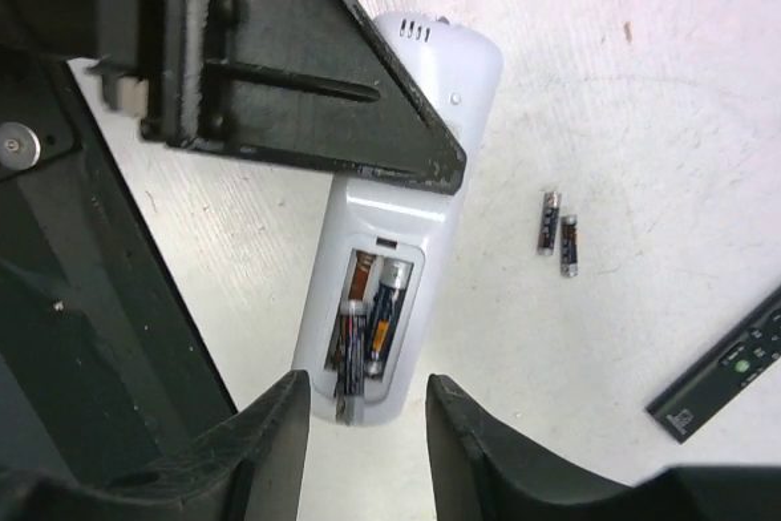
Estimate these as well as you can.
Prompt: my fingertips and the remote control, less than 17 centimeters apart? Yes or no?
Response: no

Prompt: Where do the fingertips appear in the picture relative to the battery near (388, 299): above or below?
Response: below

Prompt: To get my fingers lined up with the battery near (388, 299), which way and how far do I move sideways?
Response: right: 0.7 centimeters

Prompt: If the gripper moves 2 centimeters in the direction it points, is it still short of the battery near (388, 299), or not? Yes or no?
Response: yes

